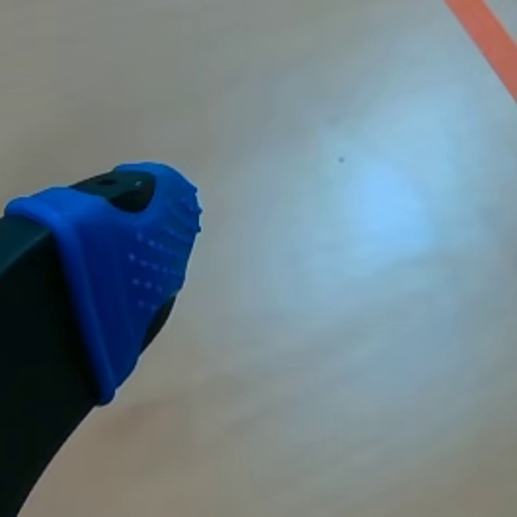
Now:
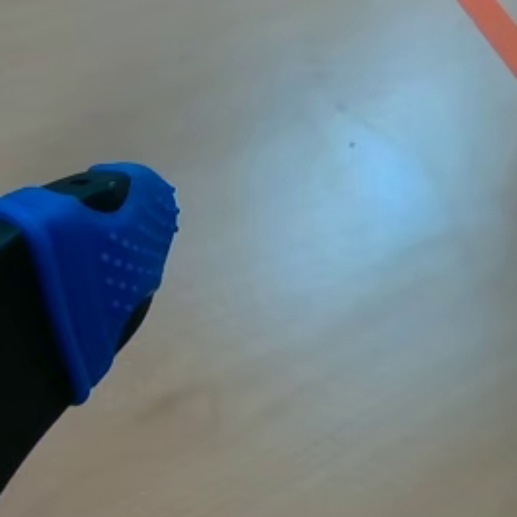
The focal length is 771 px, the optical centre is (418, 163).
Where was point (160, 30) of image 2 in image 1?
[160, 41]
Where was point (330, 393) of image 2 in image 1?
[308, 414]
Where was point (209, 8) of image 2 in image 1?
[210, 21]
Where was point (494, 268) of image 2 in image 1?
[483, 293]
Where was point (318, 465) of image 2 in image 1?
[291, 488]
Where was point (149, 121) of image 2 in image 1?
[142, 131]
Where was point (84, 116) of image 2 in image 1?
[78, 123]
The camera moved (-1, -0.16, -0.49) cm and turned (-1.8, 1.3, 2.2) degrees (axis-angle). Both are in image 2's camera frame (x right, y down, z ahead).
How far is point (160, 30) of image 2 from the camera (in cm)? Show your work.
Same point in image 1: (160, 41)
Lens distortion: small
With the camera's turn undone = (160, 41) rotated by (1.8, -1.3, -2.2) degrees = (134, 25)
Parallax in x = 134 - 160 = -26 px
Pixels from centre = 134 - 418 = -284 px
Depth = (focal length * move right - pixels from centre * move ahead) / parallax = (771 * (-1) - (-284) * (-0.49)) / (-26) = (-771 - 139.16) / (-26) = -910.16 / (-26) = 35.0 cm
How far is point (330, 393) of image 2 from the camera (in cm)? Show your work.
Same point in image 1: (308, 414)
Lens distortion: small
With the camera's turn undone = (308, 414) rotated by (1.8, -1.3, -2.2) degrees = (300, 393)
Parallax in x = 300 - 330 = -30 px
Pixels from centre = 300 - 418 = -118 px
Depth = (focal length * move right - pixels from centre * move ahead) / parallax = (771 * (-1) - (-118) * (-0.49)) / (-30) = (-771 - 57.82) / (-30) = -828.82 / (-30) = 27.6 cm
